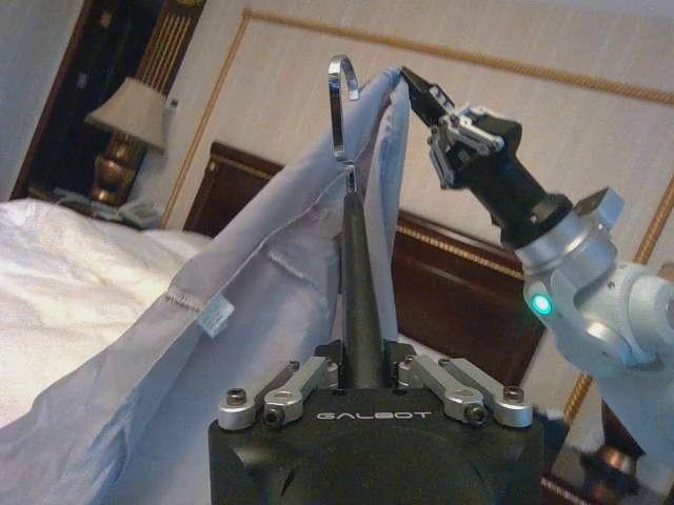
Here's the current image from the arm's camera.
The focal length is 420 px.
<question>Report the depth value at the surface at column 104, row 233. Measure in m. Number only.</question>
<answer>1.44</answer>
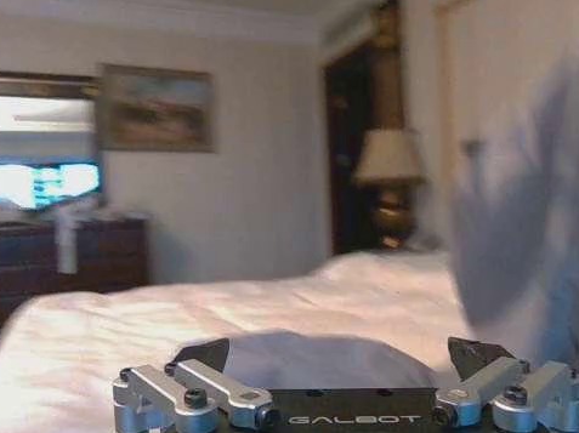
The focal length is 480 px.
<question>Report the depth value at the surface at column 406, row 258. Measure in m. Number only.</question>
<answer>1.84</answer>
